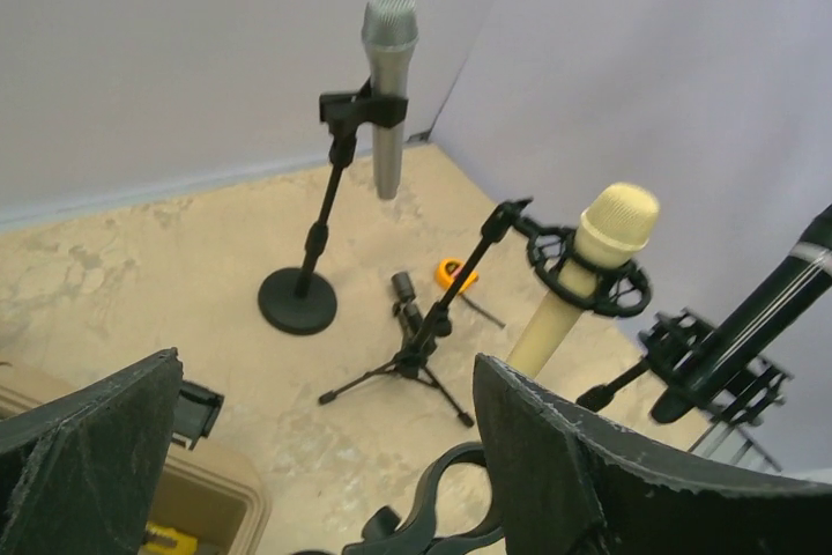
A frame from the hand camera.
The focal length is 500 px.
Q1. From the camera's point of view, which way should the gripper move to reach the black microphone at (801, 280), left or right?
A1. right

Q2. Suppose a robot labels objects in order along a horizontal pass, and the cream microphone at (617, 222) gets a later label than the black microphone at (801, 280). Did it start at the left or right?
A2. right

